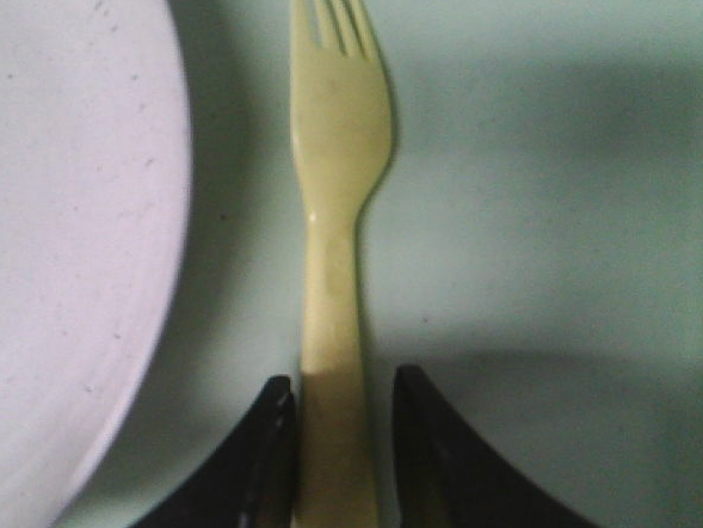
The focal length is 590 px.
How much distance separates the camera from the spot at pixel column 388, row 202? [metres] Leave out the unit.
0.131

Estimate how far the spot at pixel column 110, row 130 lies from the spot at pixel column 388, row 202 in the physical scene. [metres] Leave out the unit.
0.068

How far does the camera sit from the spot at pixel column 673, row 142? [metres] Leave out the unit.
0.125

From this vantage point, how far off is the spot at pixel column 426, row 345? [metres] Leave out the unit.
0.127

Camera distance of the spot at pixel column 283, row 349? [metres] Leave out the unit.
0.131

